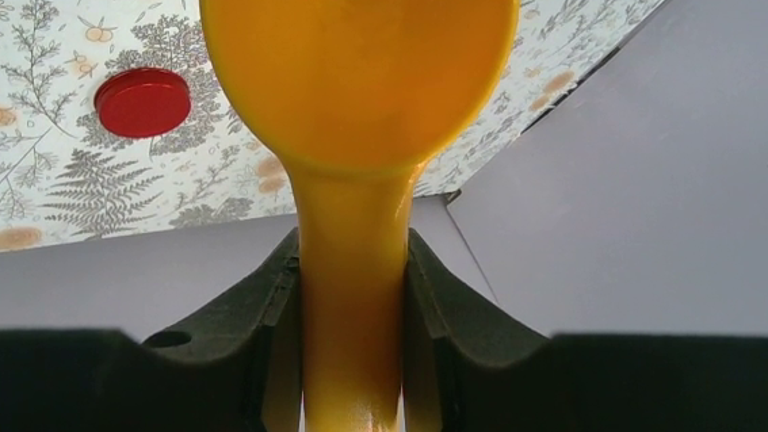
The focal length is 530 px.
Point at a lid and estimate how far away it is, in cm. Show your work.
Position in the image: (142, 102)
Edge pixels: (95, 109), (189, 96)
Size in the image = √((189 - 95)² + (109 - 96)²) = 95 px
Actual size ≈ 6.2 cm
Distance = focal length · actual size / size in the image = 530 · 6.2 / 95 = 34.6 cm
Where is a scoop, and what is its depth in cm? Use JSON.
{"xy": [359, 4], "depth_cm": 9.6}
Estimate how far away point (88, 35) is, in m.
0.317
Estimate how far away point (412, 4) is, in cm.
9.6
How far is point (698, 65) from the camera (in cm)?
59.0
